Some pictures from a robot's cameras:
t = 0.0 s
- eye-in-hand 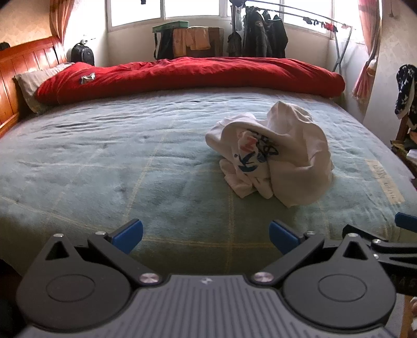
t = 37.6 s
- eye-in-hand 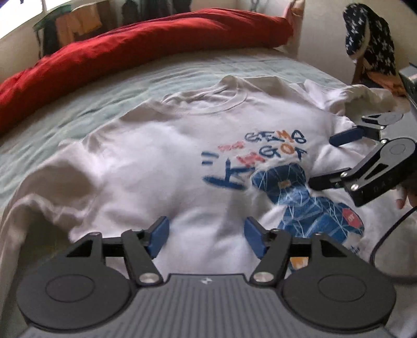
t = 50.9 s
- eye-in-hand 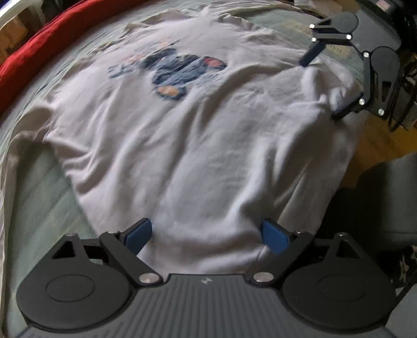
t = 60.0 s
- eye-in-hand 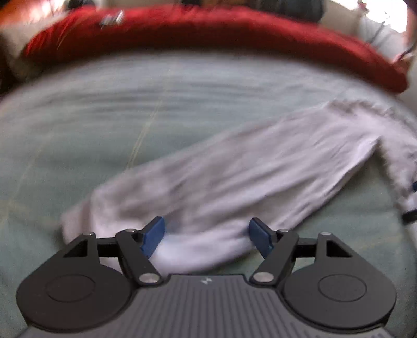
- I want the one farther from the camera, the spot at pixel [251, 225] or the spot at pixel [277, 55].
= spot at pixel [277, 55]
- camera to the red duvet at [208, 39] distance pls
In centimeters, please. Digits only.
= 47.0
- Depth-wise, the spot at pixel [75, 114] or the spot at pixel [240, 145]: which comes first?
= spot at pixel [240, 145]
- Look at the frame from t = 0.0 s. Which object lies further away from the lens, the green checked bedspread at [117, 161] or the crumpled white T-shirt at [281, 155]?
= green checked bedspread
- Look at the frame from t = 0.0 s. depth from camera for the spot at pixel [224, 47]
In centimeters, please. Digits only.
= 182.8
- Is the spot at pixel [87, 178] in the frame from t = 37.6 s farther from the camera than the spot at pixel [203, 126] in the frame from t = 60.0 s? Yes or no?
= no
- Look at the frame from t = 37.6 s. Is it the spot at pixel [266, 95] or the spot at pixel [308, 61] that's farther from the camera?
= spot at pixel [308, 61]
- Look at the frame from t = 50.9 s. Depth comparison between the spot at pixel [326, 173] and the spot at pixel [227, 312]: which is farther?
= spot at pixel [326, 173]
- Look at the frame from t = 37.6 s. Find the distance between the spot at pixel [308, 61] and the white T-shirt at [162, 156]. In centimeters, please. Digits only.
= 178.1
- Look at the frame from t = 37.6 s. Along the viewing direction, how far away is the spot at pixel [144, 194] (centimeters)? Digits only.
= 17.4
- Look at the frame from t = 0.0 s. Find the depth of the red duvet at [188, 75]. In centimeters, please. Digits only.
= 77.6
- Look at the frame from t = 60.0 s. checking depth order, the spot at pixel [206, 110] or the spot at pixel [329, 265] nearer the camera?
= spot at pixel [329, 265]
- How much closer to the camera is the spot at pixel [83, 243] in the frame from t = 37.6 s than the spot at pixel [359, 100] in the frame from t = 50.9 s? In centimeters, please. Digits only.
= 7.6
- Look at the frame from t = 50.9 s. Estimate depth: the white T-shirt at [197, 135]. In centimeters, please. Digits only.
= 18.6
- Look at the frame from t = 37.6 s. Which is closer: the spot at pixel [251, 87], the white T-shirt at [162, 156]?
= white T-shirt at [162, 156]
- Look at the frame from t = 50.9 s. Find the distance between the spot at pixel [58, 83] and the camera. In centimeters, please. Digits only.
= 28.1
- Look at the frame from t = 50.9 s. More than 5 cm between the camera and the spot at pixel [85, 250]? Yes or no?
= yes
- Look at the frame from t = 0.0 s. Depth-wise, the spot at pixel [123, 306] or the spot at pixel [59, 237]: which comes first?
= spot at pixel [123, 306]
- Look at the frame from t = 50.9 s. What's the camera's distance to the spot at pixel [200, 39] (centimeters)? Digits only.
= 26.9
